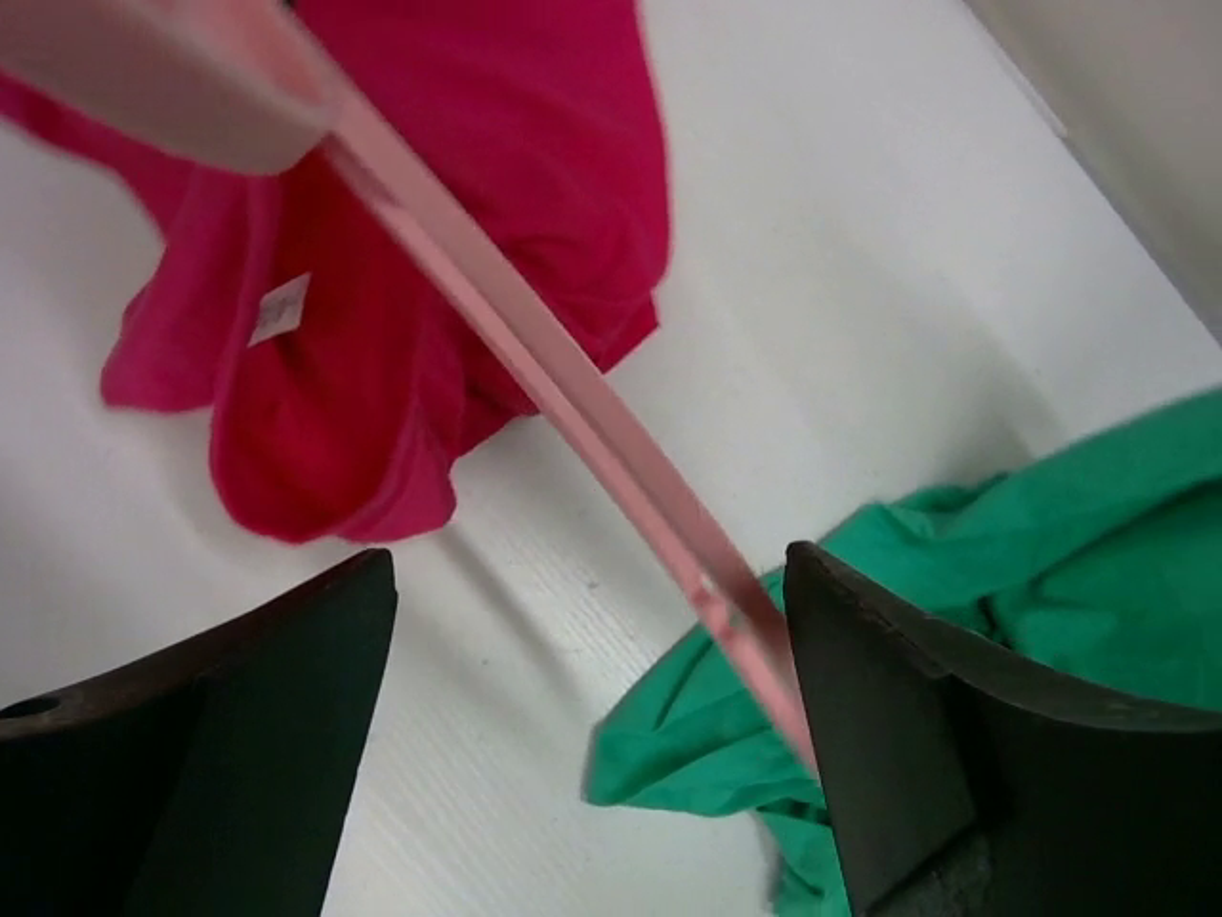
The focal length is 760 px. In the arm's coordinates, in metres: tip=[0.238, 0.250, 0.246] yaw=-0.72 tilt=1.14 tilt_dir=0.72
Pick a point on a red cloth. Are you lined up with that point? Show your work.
Red cloth: at (346, 419)
Where the gripper would land, going straight down: (477, 615)
Offset right in the picture ≈ -0.062 m
Offset up in the picture ≈ 0.076 m
Picture right, in the arm's axes = (cos(yaw), sin(yaw)) = (cos(-0.72), sin(-0.72)) = (0.752, -0.659)
Picture up, in the arm's axes = (-sin(yaw), cos(yaw)) = (0.659, 0.752)
Move = offset right × picture right + offset up × picture up = -0.062 × (0.752, -0.659) + 0.076 × (0.659, 0.752) = (0.003, 0.098) m
Target = tip + move = (0.238, 0.250) + (0.003, 0.098) = (0.241, 0.348) m
Length of the move = √(0.003² + 0.098²) = 0.098 m
Lined up (within 0.02 m)? 0.098 ≥ 0.02, so no
